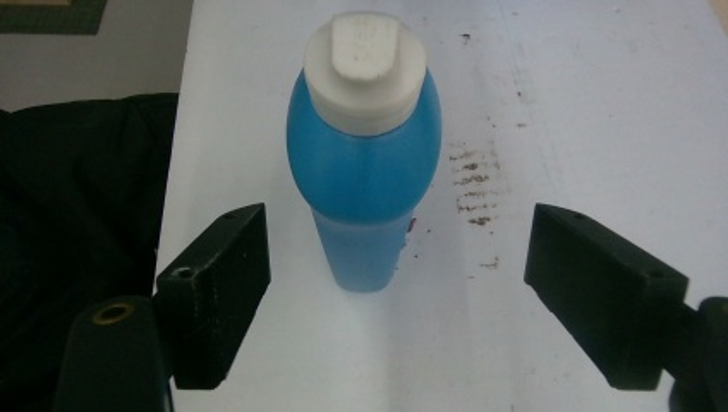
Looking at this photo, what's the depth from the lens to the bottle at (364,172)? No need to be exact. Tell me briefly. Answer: The depth at the bottle at (364,172) is 11 centimetres.
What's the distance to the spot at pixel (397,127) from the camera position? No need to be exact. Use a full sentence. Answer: As far as I can tell, the spot at pixel (397,127) is 10 centimetres from the camera.
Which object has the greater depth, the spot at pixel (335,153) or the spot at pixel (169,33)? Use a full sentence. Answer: Comparing the spot at pixel (335,153) with the spot at pixel (169,33), the object at greater depth is the spot at pixel (169,33).
